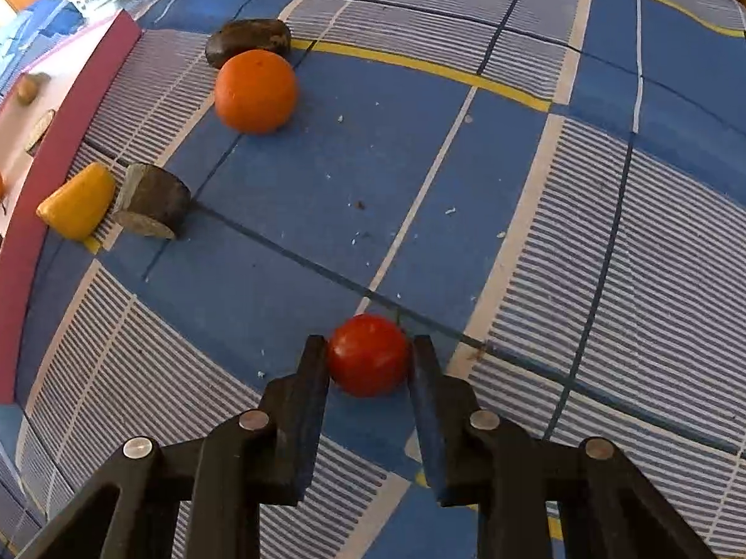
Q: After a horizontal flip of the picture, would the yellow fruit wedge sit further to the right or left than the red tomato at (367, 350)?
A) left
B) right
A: B
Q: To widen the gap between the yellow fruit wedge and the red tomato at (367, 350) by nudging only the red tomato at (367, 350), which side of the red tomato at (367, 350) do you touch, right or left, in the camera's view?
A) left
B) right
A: A
